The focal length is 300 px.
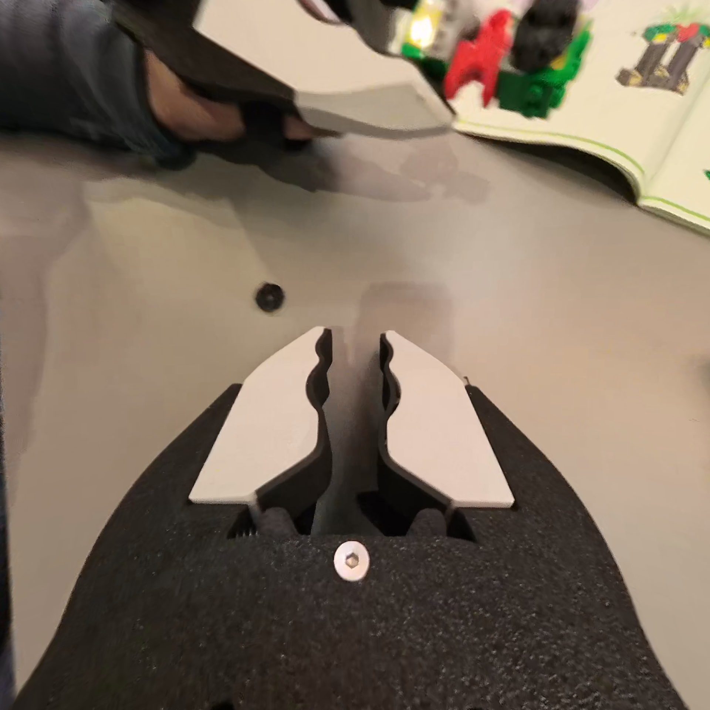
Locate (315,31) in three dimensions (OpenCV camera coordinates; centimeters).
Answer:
(-1.3, -10.5, 9.7)

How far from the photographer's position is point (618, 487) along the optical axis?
0.132 metres

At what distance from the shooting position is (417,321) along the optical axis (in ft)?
0.519

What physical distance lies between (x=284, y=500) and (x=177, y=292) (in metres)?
0.153

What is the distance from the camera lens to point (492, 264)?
163 millimetres

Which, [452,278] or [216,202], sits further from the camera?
[216,202]

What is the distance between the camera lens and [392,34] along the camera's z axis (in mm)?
129

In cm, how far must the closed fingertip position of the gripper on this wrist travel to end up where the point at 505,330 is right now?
7.8

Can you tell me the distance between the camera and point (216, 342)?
0.163 m

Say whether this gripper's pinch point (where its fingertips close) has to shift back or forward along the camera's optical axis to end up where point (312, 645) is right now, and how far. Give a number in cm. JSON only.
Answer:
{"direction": "back", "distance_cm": 10.3}

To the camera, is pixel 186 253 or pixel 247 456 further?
pixel 186 253

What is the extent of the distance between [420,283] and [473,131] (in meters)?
0.103

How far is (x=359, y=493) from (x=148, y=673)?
107 millimetres

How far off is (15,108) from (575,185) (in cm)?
34.2

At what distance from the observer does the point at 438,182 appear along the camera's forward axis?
17.8cm

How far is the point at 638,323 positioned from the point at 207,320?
22.5 cm

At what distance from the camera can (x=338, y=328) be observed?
0.526ft

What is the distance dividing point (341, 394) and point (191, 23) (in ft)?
0.495

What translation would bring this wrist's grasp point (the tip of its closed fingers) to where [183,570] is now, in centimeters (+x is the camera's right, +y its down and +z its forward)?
(-2.8, 4.4, -9.5)

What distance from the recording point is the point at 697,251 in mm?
156

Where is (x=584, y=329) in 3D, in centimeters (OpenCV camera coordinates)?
(11.6, -1.3, 15.0)

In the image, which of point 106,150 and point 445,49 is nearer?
point 445,49

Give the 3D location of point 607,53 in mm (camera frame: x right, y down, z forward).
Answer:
(149, -179, 177)

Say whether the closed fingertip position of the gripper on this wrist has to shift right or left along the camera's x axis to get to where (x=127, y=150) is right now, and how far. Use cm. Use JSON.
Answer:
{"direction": "left", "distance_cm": 15.4}

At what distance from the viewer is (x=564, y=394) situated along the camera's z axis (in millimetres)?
143

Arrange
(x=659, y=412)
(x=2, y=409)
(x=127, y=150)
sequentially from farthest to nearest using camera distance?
(x=127, y=150) → (x=2, y=409) → (x=659, y=412)

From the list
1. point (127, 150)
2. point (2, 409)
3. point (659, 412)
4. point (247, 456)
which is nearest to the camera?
point (247, 456)
